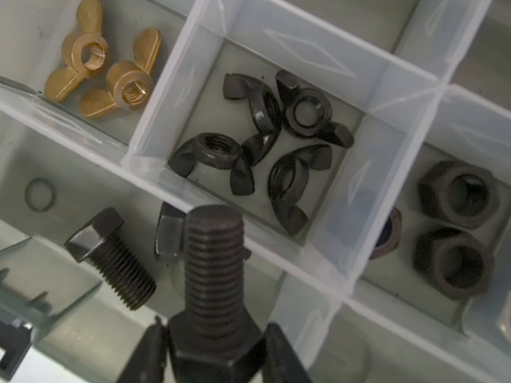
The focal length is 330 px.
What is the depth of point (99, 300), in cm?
14.9
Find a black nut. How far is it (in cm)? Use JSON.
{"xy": [456, 187], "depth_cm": 14.1}
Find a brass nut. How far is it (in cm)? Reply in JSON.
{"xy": [86, 50], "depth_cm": 15.1}
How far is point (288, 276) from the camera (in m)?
0.146
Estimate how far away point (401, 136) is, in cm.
10.1
